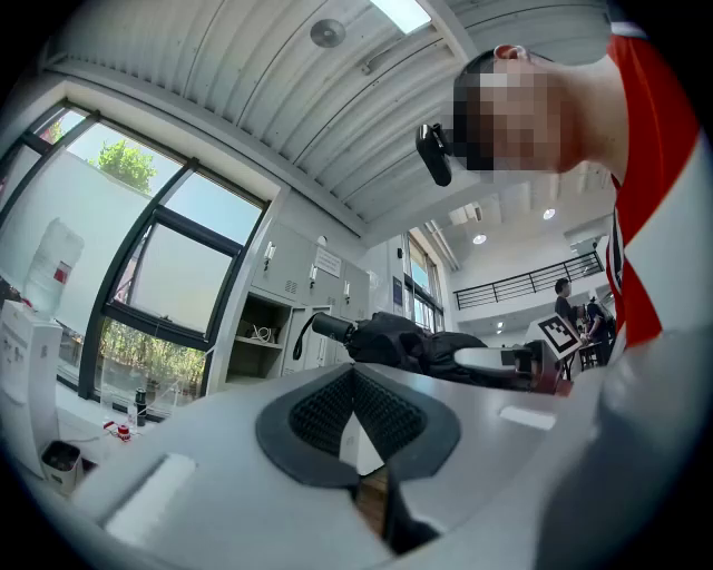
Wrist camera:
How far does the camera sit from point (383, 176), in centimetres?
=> approx. 174.3 cm
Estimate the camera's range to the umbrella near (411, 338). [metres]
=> approx. 0.196 m
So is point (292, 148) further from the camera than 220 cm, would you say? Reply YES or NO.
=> NO
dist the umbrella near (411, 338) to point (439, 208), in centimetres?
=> approx. 208.0 cm
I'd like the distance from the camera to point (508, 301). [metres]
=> approx. 4.936 m
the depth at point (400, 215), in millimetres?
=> approx. 2027 mm
